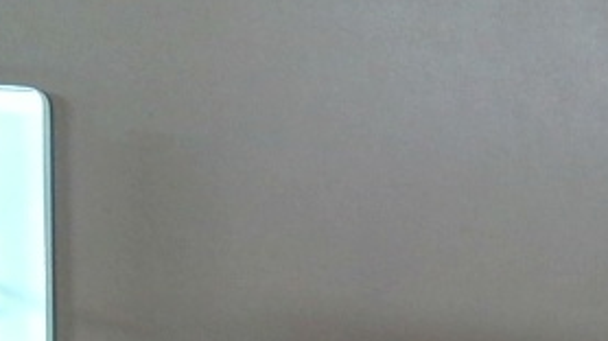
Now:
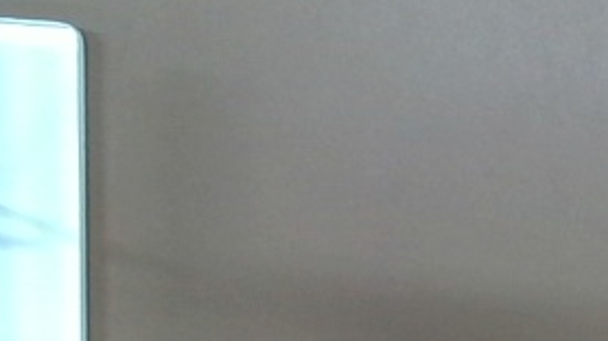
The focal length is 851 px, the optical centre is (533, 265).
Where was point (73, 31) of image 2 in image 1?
[38, 95]
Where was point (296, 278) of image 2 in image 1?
[269, 340]
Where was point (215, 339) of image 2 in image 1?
out of view
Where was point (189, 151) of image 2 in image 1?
[157, 213]
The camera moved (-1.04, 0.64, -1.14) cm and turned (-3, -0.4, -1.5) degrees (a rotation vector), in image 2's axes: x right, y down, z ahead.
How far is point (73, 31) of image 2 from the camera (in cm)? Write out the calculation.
In image 1: (38, 95)
Lens distortion: too large to triangulate
Depth by eye ≈ 52.8 cm
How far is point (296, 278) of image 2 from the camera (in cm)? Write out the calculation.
In image 1: (269, 340)
Lens distortion: small
Corrected for the turn = (269, 340) rotated by (3, 0.4, 1.5) degrees = (275, 288)
Shift in x = 275 - 296 = -21 px
Pixels from centre = 275 - 533 = -258 px
Depth = (focal length · move right - pixels from centre · move ahead) / shift = (851 · (-1.04) - (-258) · (-1.14)) / (-21) = (-885.04 - 294.12) / (-21) = -1179.16 / (-21) = 56.2 cm
